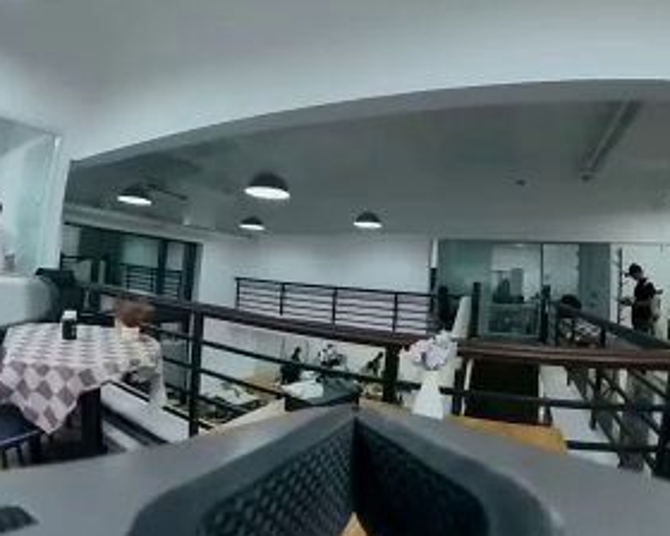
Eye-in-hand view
The additional distance from the camera to the spot at x=455, y=218, beyond the spot at x=32, y=168, is 333cm.
Straight-line distance, the spot at x=118, y=336 to the spot at x=53, y=381: 75cm.
Measured from the camera, the spot at x=65, y=321 is 183cm away.
Measured from the camera, the spot at x=647, y=264 sits behind the spot at x=118, y=336 by 287cm.
The picture puts the spot at x=175, y=118 at a depth of 248cm.
The camera's distance to the spot at x=53, y=381 comes out to 139cm.
The distance of the spot at x=65, y=321 from the spot at x=647, y=264 is about 756cm.
